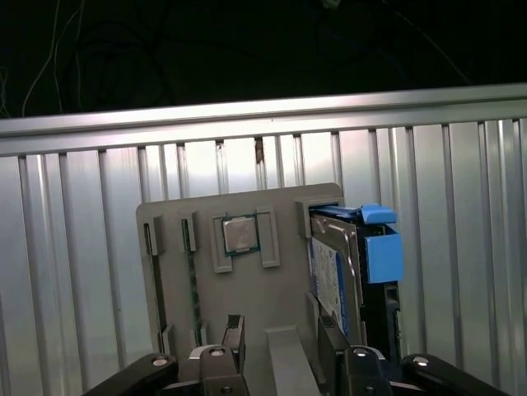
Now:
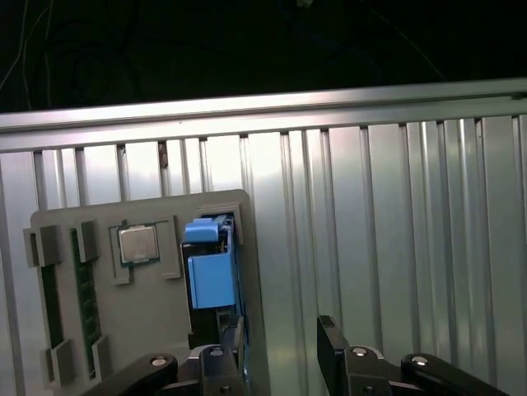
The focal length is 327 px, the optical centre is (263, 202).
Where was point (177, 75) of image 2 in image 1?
[205, 76]
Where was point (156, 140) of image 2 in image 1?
[253, 136]
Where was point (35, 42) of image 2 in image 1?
[66, 43]
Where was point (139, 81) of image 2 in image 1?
[168, 81]
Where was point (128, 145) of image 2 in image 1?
[226, 141]
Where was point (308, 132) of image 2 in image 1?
[394, 129]
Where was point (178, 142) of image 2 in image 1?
[273, 138]
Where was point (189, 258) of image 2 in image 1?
[367, 238]
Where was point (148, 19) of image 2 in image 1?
[177, 20]
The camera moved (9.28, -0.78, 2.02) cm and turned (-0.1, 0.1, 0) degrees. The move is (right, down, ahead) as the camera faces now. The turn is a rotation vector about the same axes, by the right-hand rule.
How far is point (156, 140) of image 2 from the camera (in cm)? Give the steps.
Same point in image 1: (253, 136)
Lens distortion: small
Corrected for the turn = (253, 136) rotated by (0.1, -0.1, 0) degrees = (252, 135)
Parallax in x = 252 - 156 = 96 px
Pixels from centre = 252 - 263 = -11 px
Depth = (focal length × move right - pixels from centre × move ahead) / parallax = (327 × 9.28 - (-11) × 2.02) / 96 = (3034.56 - (-22.22)) / 96 = 3056.78 / 96 = 31.8 cm
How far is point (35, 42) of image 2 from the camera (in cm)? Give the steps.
Same point in image 1: (66, 43)
Lens distortion: small
Corrected for the turn = (66, 43) rotated by (0.1, -0.1, 0) degrees = (65, 42)
Parallax in x = 65 - 35 = 30 px
Pixels from centre = 65 - 263 = -198 px
Depth = (focal length × move right - pixels from centre × move ahead) / parallax = (327 × 9.28 - (-198) × 2.02) / 30 = (3034.56 - (-399.96)) / 30 = 3434.52 / 30 = 114.5 cm
